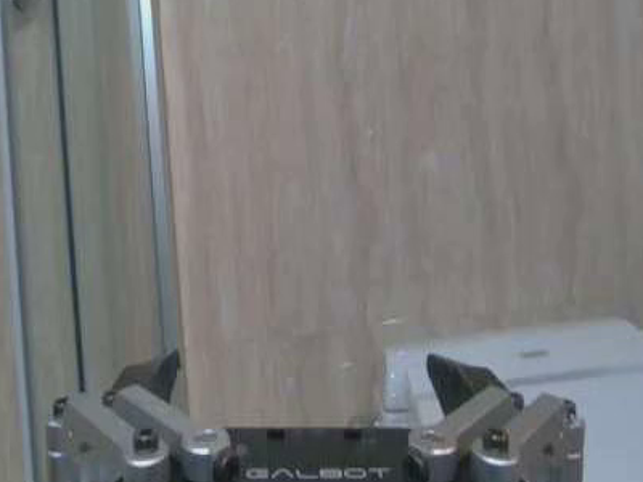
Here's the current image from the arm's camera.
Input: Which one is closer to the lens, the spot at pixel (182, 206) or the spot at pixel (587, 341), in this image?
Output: The spot at pixel (587, 341).
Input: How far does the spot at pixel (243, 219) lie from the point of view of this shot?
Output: 39.8 in.
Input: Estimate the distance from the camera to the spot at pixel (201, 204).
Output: 39.8 in.
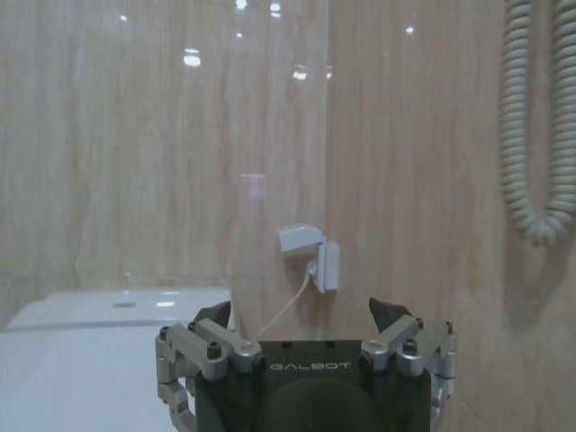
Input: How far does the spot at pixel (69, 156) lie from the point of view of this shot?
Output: 28.7 in.
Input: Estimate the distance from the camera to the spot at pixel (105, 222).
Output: 29.3 in.
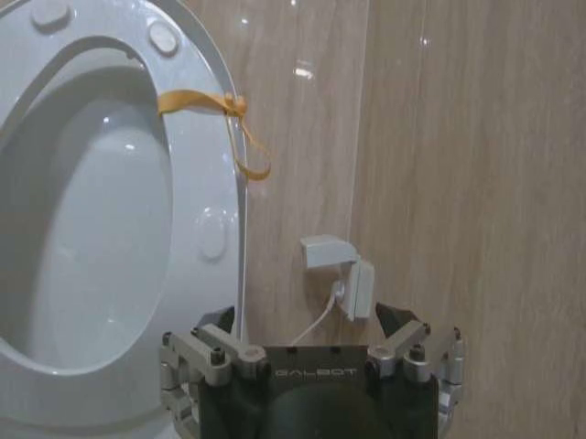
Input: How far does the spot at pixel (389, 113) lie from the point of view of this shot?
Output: 27.4 in.
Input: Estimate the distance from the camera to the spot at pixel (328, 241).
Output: 26.0 in.
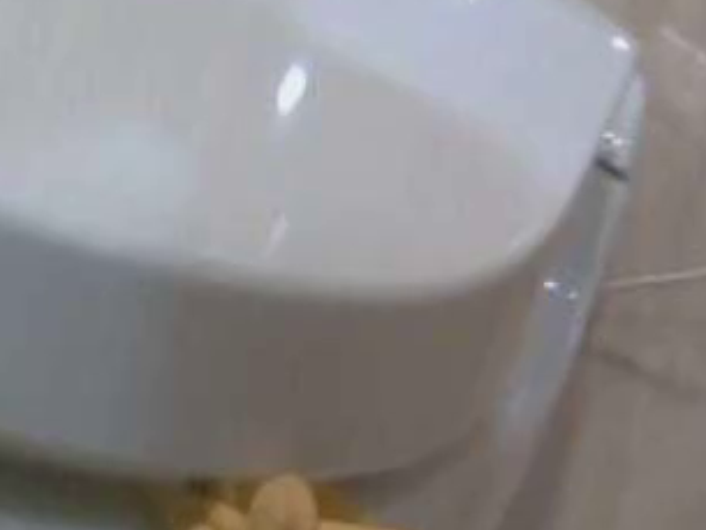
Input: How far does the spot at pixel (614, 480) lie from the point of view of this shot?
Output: 28.1 in.
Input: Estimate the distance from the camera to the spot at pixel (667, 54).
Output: 28.2 in.
